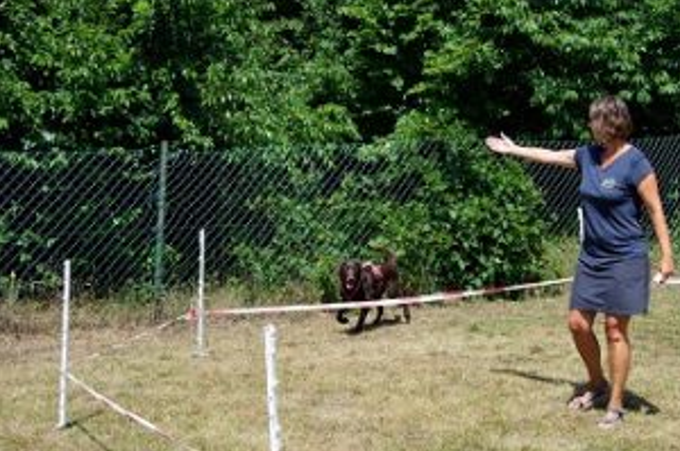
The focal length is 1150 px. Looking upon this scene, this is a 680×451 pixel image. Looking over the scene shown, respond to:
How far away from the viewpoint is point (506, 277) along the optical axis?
466 inches

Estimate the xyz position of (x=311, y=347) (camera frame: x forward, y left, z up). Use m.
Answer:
(9.53, 0.23, -1.01)

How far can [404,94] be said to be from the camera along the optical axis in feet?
49.6

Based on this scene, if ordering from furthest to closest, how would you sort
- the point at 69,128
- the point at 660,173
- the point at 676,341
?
the point at 660,173
the point at 69,128
the point at 676,341

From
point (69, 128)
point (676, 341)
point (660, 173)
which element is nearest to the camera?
point (676, 341)

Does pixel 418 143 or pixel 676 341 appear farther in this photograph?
pixel 418 143

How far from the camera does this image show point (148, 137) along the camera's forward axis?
11.5m

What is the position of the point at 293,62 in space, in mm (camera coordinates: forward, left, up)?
(15595, 615, 2186)

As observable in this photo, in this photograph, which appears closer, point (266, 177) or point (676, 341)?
point (676, 341)

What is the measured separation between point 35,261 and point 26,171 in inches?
32.1

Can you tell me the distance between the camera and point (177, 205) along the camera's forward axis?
11.1 metres

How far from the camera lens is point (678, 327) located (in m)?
10.2

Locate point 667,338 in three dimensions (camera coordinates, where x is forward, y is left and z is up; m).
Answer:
(9.63, -2.79, -0.96)

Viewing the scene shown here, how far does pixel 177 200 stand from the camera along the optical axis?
11.1 m

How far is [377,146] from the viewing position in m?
11.9

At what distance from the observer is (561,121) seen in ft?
47.7

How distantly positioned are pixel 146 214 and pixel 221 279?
987 millimetres

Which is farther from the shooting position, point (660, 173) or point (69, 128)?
point (660, 173)

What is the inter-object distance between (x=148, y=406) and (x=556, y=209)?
753cm

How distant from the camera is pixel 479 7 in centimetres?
1421

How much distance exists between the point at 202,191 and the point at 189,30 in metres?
1.80

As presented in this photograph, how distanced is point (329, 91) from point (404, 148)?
3.51 m

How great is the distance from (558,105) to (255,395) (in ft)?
25.4
